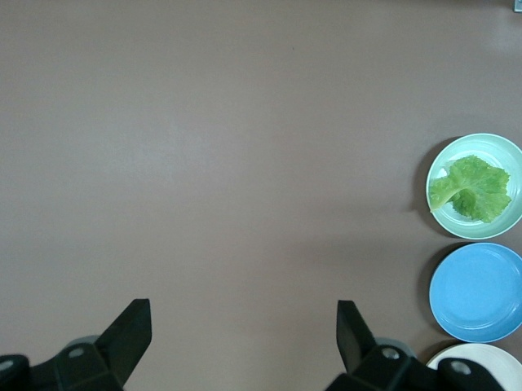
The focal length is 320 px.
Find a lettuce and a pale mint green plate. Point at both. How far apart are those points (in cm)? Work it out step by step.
Lettuce: pixel (475, 185), depth: about 59.1 cm
Pale mint green plate: pixel (493, 148), depth: about 59.3 cm
Offset across the image: about 7.8 cm
Depth offset = 59.3 - 59.1 = 0.2 cm
Total distance = sqrt(offset across the image^2 + depth offset^2) = sqrt(7.8^2 + 0.2^2) = 7.8 cm
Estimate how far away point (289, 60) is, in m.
0.597
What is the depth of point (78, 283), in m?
0.638
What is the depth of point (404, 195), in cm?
61.6
